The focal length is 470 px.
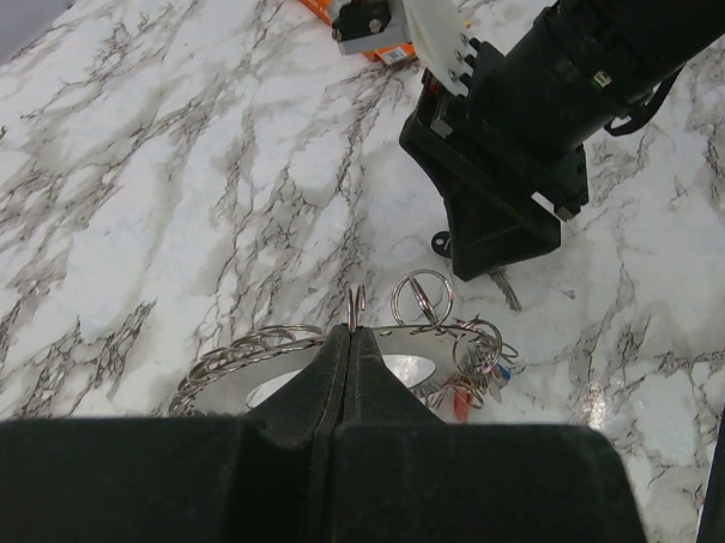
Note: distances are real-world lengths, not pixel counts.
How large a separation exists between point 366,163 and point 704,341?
0.913ft

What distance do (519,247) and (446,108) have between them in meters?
0.097

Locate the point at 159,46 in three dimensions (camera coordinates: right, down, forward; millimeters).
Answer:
(-209, -233, 490)

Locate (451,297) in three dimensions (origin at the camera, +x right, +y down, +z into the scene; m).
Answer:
(0.062, 0.019, 0.328)

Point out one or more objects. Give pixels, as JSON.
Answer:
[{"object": "keyring", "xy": [427, 302]}]

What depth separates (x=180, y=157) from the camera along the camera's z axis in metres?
0.415

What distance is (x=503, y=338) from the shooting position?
31.6 cm

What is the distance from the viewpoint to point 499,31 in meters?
0.459

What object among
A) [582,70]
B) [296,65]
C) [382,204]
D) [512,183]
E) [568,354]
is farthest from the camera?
[296,65]

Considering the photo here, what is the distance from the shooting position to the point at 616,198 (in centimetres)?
36.0

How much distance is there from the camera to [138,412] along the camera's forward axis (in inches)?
12.31

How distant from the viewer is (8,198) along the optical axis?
41.0cm

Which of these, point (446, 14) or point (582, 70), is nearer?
point (582, 70)

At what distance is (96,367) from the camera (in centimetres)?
33.1

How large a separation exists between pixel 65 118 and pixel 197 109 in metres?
0.129

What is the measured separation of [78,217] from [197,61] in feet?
0.644

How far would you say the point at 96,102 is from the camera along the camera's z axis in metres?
0.457

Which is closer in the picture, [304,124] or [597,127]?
[597,127]
